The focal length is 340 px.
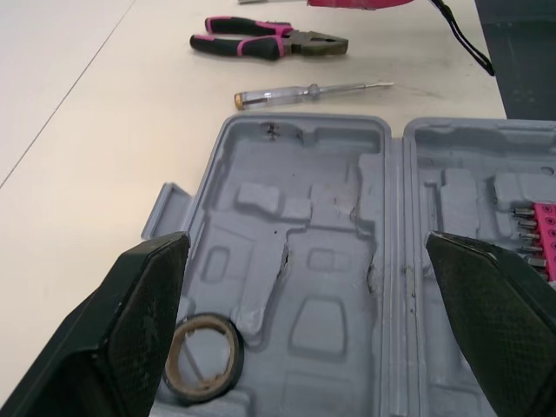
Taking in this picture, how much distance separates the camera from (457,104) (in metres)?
0.265

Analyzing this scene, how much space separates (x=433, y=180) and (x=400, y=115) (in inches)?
3.00

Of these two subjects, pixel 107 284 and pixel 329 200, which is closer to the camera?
pixel 107 284

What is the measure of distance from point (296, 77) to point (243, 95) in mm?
55

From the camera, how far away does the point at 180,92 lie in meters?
0.316

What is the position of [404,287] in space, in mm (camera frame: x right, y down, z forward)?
(62, 39, 171)

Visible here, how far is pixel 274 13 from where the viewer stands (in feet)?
1.224

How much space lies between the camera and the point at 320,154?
24.7 cm

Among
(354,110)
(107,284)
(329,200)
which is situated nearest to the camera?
(107,284)

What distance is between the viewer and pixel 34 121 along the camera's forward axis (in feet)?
1.058

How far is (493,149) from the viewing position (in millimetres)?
227

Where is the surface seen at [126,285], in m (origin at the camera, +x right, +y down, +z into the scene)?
(-0.030, 0.014, 0.066)

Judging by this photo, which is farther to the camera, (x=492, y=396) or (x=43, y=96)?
(x=43, y=96)

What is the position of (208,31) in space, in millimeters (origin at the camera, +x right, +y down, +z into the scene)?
(-75, -191, 363)

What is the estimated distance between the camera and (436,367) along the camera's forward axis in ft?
0.528

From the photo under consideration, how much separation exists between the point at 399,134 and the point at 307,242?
0.376 ft

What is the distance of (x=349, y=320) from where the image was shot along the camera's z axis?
7.14 inches

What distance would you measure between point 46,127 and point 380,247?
316 mm

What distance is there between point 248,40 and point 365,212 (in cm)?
21.8

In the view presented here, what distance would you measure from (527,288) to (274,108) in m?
0.248

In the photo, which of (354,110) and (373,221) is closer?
(373,221)

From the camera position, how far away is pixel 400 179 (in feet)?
0.680

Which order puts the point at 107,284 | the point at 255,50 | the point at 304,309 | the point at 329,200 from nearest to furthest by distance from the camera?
the point at 107,284 < the point at 304,309 < the point at 329,200 < the point at 255,50
